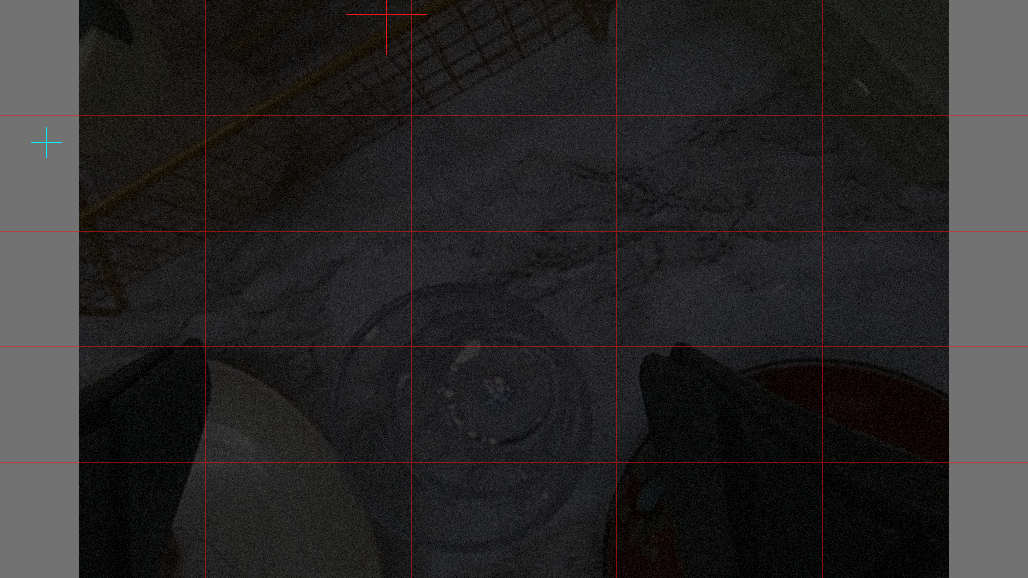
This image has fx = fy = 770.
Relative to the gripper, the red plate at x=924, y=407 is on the right.
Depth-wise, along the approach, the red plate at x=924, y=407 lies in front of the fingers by 0.057 m.
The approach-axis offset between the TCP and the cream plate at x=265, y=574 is 0.033 m.
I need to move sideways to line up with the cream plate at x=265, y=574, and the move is 0.079 m to the left.
